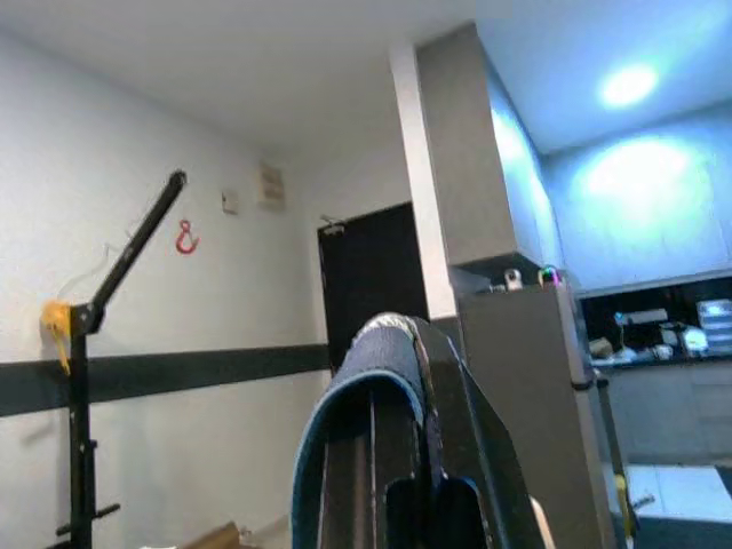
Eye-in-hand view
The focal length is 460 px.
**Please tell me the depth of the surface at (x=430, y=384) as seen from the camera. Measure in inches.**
approximately 3.0 in

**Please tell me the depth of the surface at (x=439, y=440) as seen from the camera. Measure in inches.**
approximately 2.7 in

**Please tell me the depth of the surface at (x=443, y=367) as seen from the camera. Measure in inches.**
approximately 3.2 in

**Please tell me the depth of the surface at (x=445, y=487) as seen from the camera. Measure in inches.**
approximately 2.6 in

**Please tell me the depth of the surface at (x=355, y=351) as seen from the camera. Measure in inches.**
approximately 3.3 in

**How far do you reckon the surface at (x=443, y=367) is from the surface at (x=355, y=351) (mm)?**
approximately 16 mm

